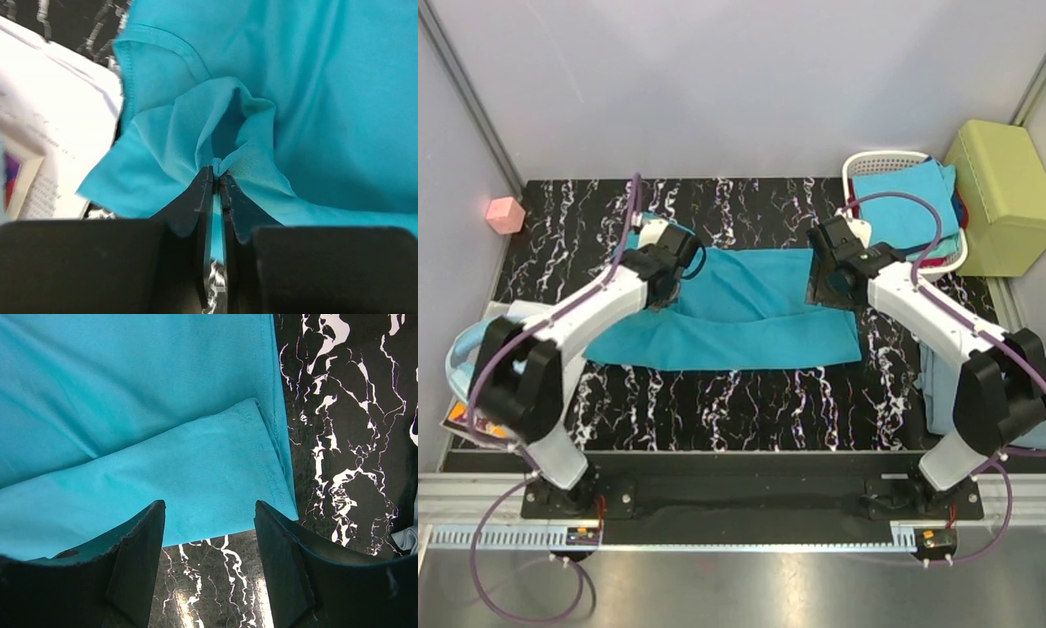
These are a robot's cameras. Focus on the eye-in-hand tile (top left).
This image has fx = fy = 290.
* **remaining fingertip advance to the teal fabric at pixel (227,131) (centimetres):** 7
